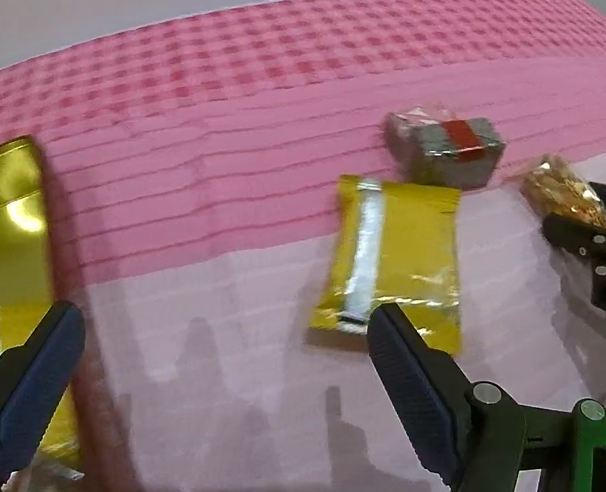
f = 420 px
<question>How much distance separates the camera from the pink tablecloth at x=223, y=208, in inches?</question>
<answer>About 9.2 inches.</answer>
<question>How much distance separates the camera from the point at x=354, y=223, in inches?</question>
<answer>It's roughly 8.0 inches from the lens.</answer>
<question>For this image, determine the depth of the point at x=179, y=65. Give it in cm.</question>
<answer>I'd estimate 31.5 centimetres.</answer>
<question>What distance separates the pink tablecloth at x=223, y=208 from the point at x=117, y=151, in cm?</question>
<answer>I get 9.6 centimetres.</answer>
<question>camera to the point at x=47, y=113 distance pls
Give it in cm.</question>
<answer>I'd estimate 28.5 centimetres.</answer>
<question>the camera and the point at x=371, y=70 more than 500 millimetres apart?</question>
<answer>nope</answer>
